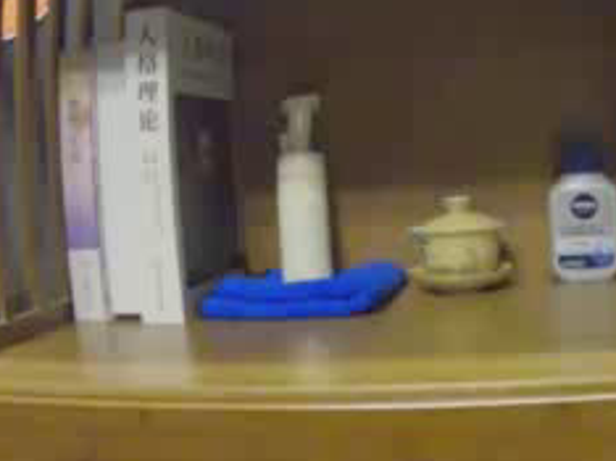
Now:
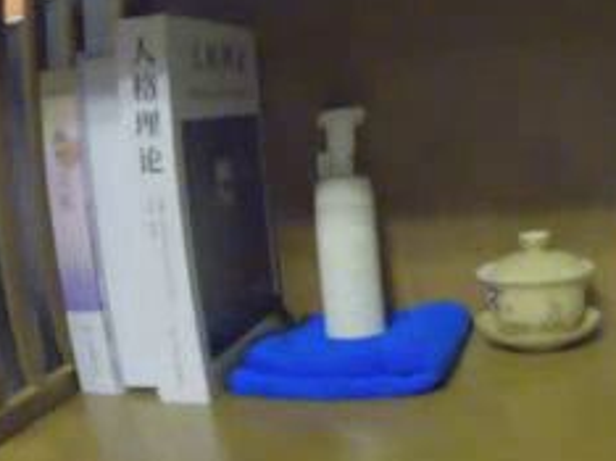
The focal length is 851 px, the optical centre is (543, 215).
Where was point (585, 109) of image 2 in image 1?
[505, 119]
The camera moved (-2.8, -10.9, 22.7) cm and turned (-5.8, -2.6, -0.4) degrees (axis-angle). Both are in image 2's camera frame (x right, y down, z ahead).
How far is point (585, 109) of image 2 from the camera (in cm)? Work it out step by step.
In image 1: (505, 119)
Lens distortion: too large to triangulate
Estimated depth: about 60.2 cm
